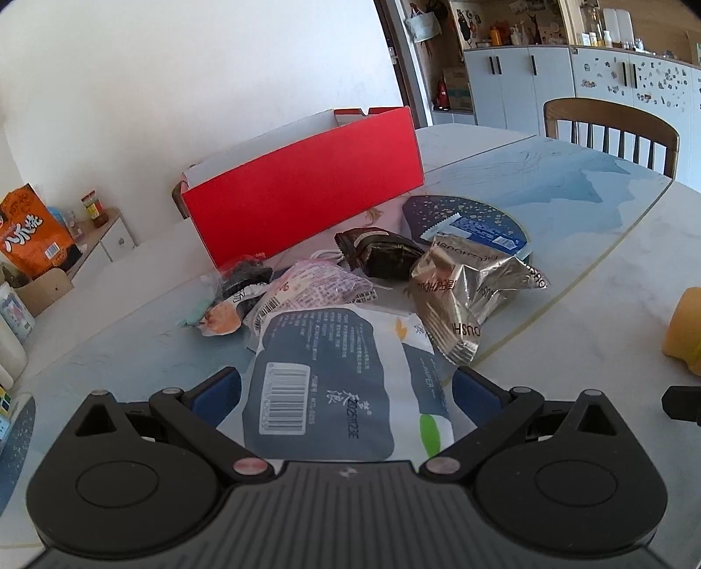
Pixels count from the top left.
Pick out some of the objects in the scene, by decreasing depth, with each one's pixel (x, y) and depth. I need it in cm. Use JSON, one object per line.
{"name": "white cabinet", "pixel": [481, 64], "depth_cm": 192.8}
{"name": "white cabinet", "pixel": [515, 68], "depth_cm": 168.1}
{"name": "white cabinet", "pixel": [553, 78], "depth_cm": 146.2}
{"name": "wooden chair", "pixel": [176, 192], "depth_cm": 98.5}
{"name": "glass jar", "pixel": [99, 217], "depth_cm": 93.8}
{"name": "white cabinet", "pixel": [117, 242], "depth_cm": 92.6}
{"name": "white cabinet", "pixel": [97, 259], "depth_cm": 74.1}
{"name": "red cardboard box", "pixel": [272, 191], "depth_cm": 32.1}
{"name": "dark brown wrapper", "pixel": [380, 253], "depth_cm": 23.4}
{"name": "crumpled gold foil wrapper", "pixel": [458, 282], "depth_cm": 17.8}

